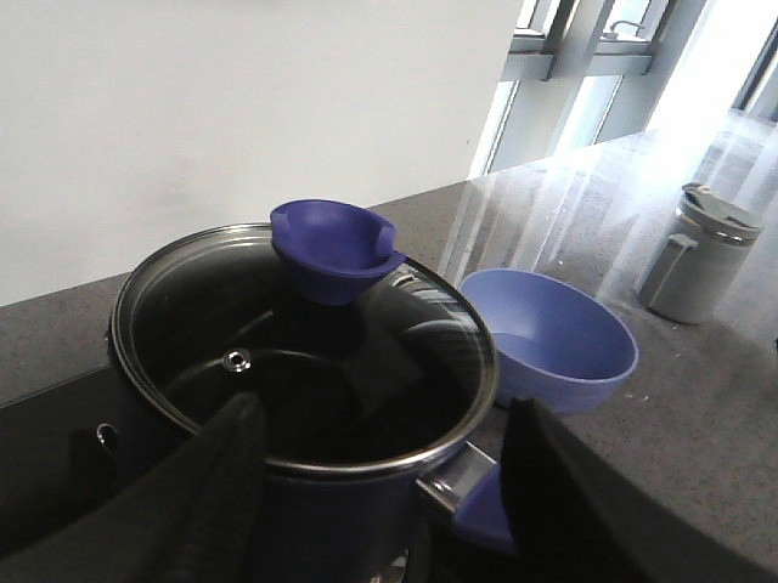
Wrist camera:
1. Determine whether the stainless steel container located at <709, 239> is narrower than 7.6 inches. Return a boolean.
True
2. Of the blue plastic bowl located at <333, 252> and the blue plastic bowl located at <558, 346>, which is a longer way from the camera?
The blue plastic bowl located at <558, 346>.
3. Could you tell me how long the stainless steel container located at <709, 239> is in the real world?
Around 5.4 inches.
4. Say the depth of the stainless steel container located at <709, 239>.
Around 24.4 inches.
